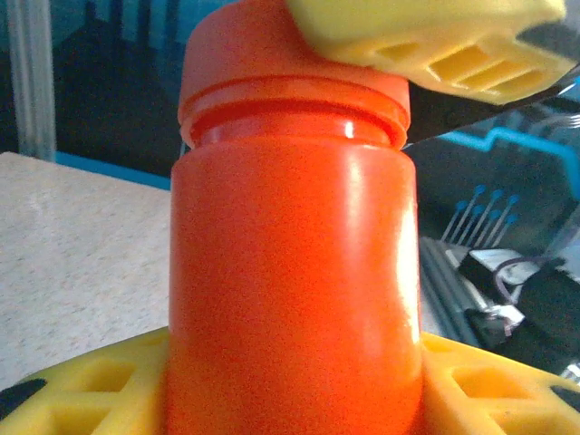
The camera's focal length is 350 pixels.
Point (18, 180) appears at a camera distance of 51.9 centimeters.
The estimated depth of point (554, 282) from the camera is 37.4 centimeters.
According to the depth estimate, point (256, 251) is 5.3 centimeters from the camera.
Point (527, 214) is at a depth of 68.7 centimeters.
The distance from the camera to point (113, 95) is 60.1 centimeters.
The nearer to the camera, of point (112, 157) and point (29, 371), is point (29, 371).
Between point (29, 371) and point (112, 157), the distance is 45.2 centimeters.
